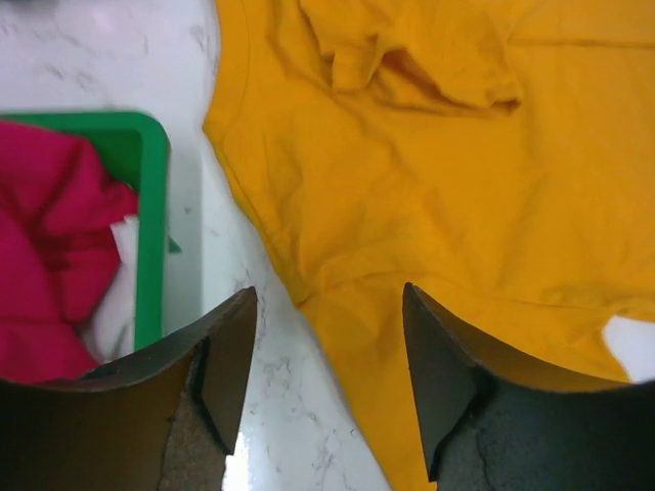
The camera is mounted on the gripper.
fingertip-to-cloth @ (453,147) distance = 187 mm
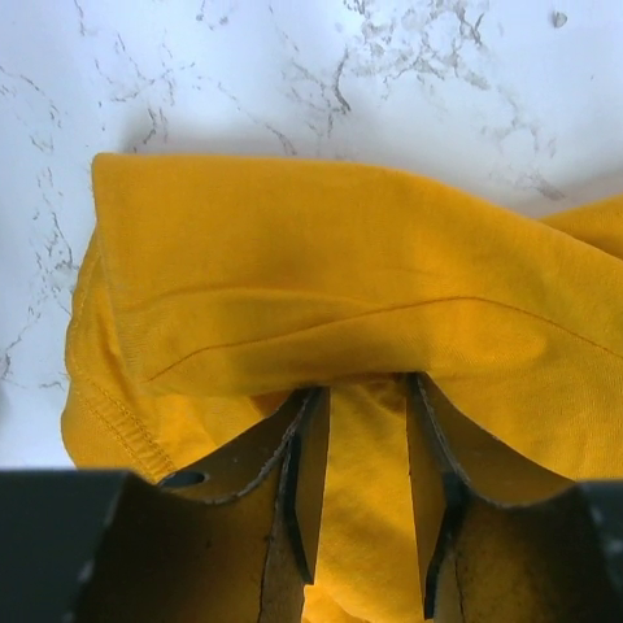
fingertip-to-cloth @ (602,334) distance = 65 mm
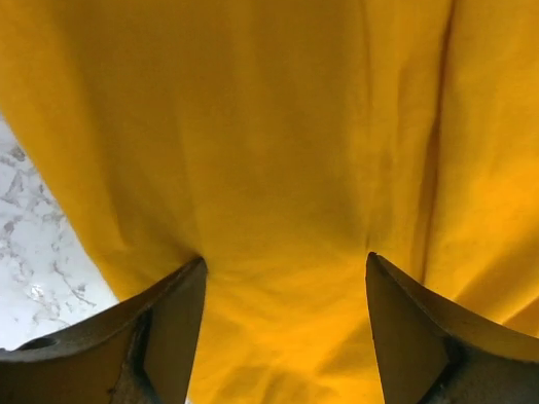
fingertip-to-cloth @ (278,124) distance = 53 mm
